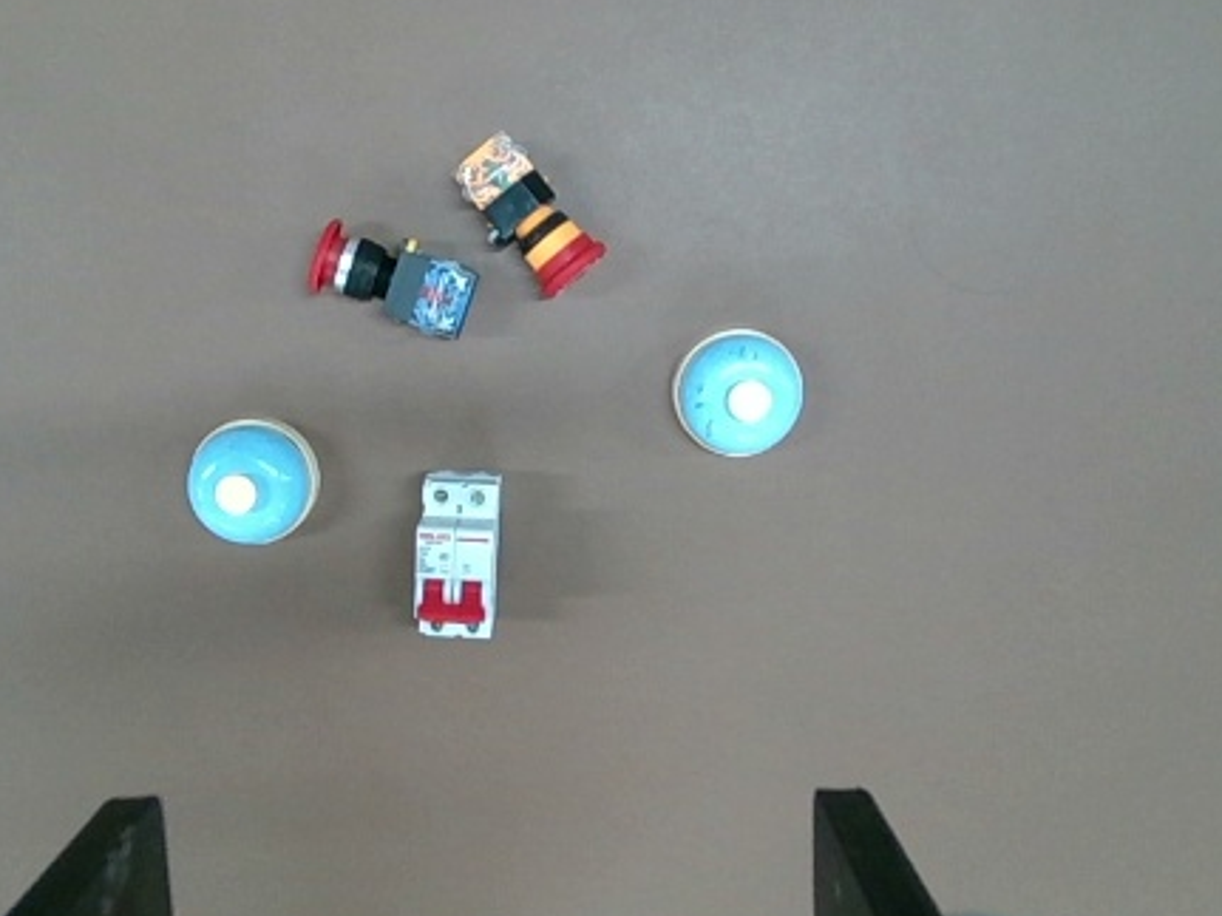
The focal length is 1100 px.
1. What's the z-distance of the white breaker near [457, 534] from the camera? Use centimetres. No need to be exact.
51 centimetres
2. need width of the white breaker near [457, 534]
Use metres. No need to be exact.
0.04 metres
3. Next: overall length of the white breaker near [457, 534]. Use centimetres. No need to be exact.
8 centimetres
